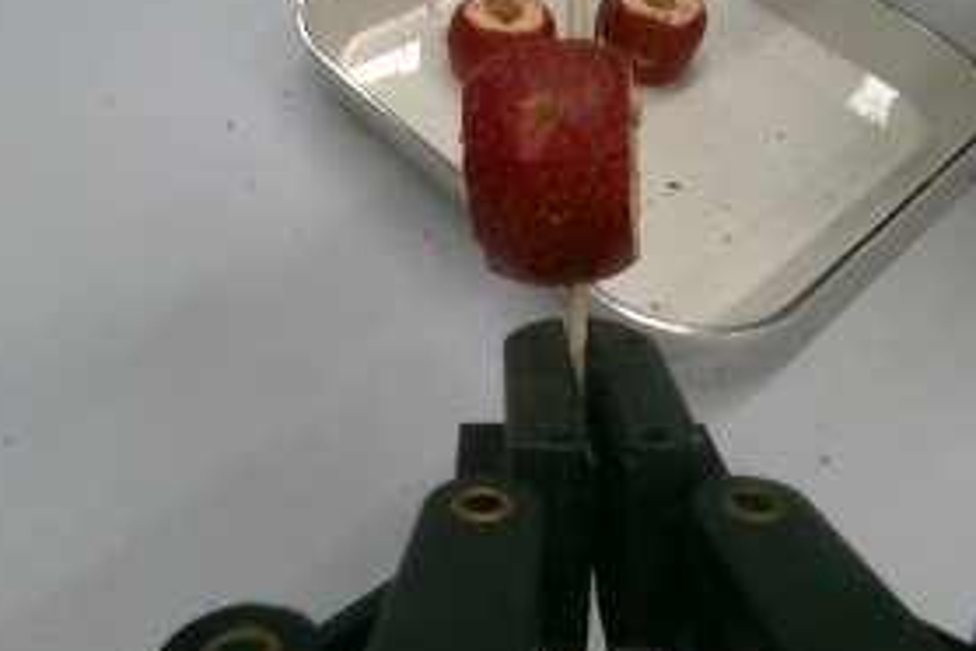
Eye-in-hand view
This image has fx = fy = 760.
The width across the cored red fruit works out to eighteen millimetres.
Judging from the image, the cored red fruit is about twenty-five millimetres long.
